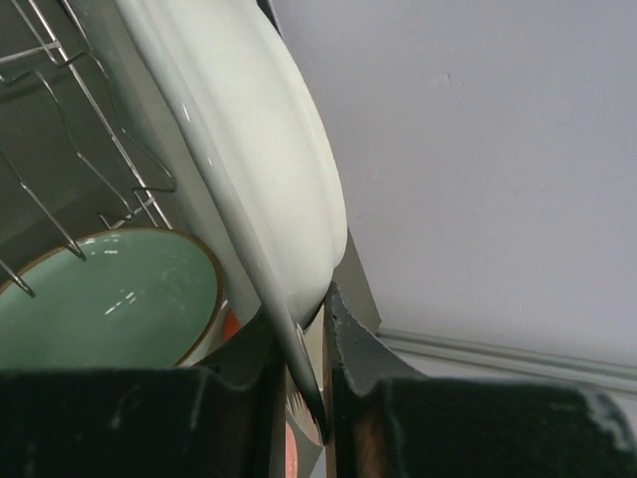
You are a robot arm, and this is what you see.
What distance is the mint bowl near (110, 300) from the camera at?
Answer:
The mint bowl near (110, 300) appears at a camera distance of 227 mm.
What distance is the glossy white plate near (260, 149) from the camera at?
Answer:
The glossy white plate near (260, 149) appears at a camera distance of 101 mm.
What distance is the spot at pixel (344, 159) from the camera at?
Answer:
The spot at pixel (344, 159) appears at a camera distance of 510 mm.
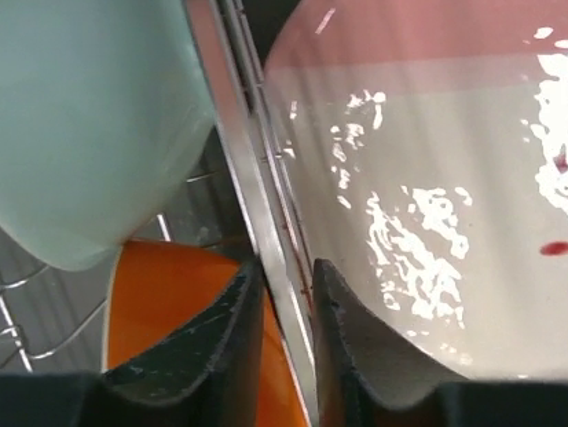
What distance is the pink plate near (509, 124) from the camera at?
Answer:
The pink plate near (509, 124) appears at a camera distance of 216 mm.
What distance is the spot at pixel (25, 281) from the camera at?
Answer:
The spot at pixel (25, 281) appears at a camera distance of 312 mm.
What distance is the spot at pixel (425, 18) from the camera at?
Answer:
The spot at pixel (425, 18) appears at a camera distance of 214 mm.
